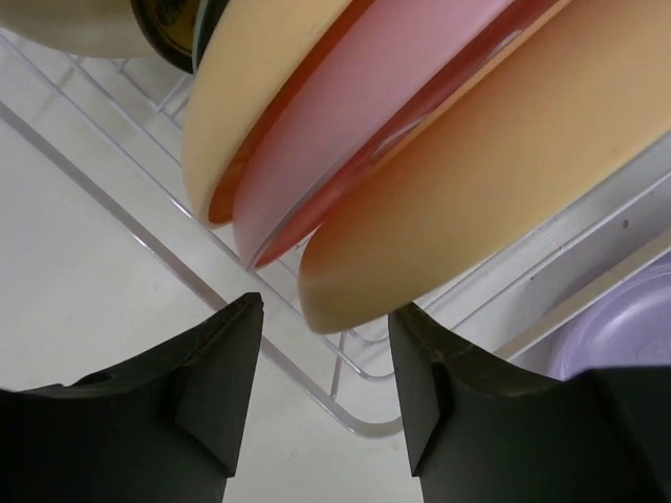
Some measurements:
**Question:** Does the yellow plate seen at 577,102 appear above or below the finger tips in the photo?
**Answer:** The yellow plate seen at 577,102 appears above the finger tips in the photo.

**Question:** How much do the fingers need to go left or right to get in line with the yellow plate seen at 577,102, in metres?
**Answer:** Roughly 0.045 m to the right.

